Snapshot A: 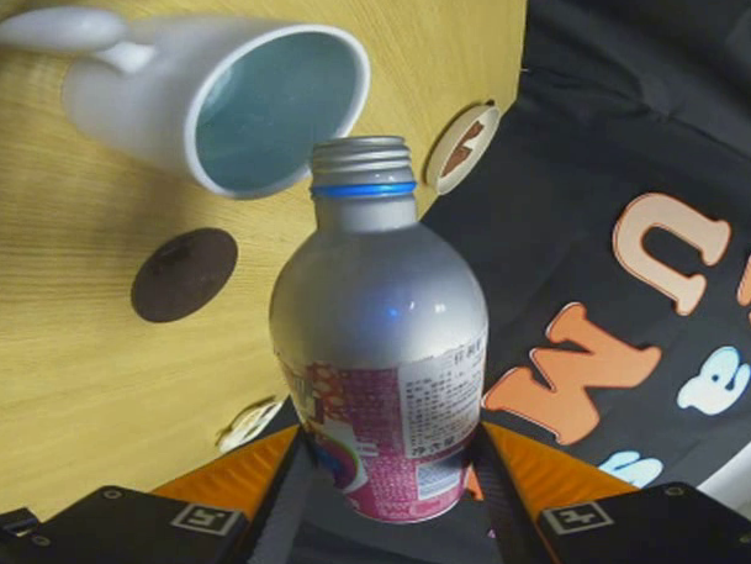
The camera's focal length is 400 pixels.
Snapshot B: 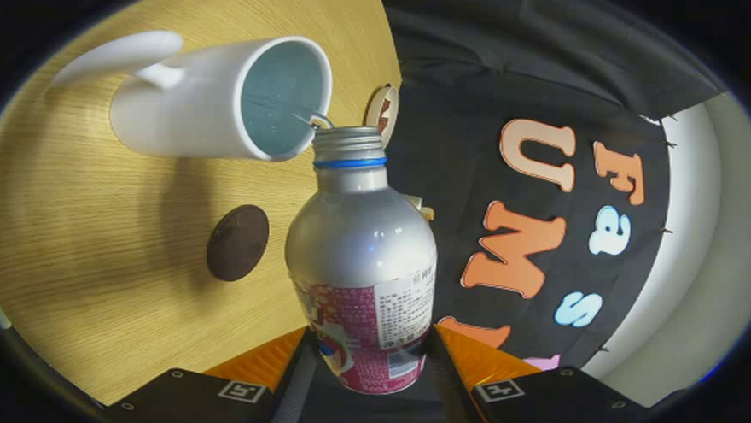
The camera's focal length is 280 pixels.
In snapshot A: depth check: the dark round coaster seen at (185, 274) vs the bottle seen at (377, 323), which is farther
the dark round coaster
